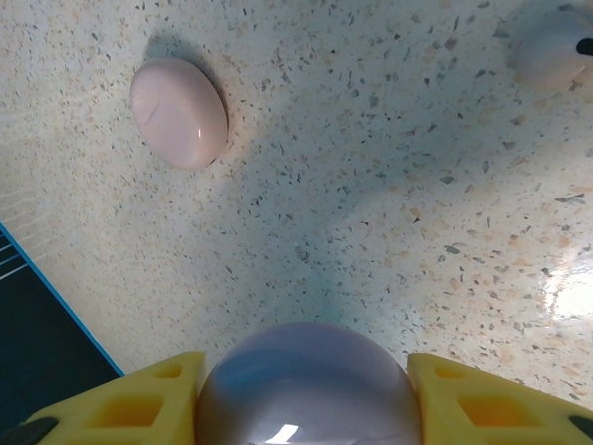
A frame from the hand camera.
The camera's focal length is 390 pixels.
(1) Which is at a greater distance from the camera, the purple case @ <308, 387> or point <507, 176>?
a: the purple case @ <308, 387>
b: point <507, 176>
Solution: b
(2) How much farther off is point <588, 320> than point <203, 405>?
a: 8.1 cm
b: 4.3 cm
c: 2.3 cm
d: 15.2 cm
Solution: b
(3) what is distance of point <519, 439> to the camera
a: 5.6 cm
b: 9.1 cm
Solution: a
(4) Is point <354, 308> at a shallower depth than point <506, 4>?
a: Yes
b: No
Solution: b
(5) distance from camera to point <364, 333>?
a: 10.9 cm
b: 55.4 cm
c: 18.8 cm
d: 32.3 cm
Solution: c
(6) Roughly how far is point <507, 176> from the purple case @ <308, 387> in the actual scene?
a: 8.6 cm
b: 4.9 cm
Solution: a
